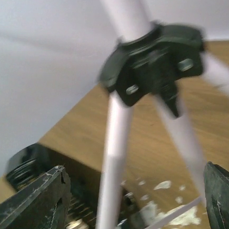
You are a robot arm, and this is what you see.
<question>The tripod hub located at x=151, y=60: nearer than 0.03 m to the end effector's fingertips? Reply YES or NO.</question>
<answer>NO.</answer>
